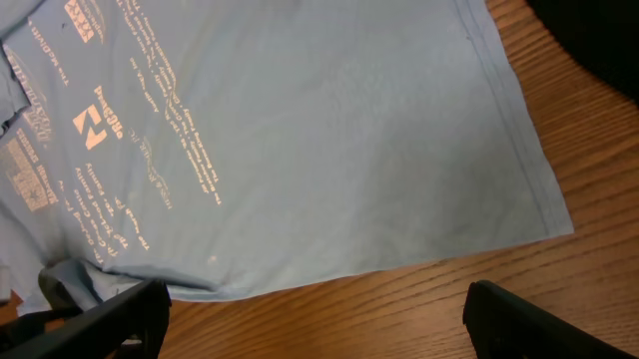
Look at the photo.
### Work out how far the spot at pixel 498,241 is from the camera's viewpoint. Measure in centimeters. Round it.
about 23cm

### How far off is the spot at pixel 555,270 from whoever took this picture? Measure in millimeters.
about 223mm

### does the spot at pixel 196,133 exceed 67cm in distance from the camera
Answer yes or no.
no

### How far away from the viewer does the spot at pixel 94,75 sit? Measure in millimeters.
about 329mm

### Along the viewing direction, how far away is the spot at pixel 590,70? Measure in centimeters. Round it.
about 19cm

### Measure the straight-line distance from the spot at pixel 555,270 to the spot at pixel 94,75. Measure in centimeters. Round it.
about 44cm

